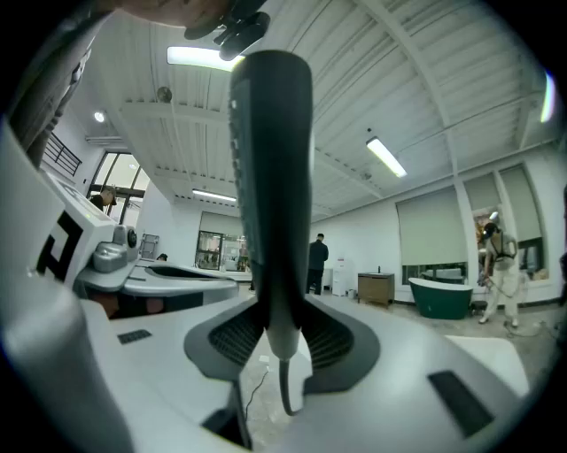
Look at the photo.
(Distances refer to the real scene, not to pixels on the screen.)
A straight line from the point at 374,272 to the point at 388,271 would be 1.2 ft long.
In terms of distance to the camera, between the point at 388,271 and the point at 368,210 the larger belongs to the point at 368,210.
The additional distance from the camera to the point at 178,225, beyond the point at 401,185, is 4.4 ft.
The point at 382,178 sits 8.1 ft from the camera.
In camera coordinates, the point at 374,272 has a depth of 9.5 ft.
The depth of the point at 194,266 is 12.7 ft.
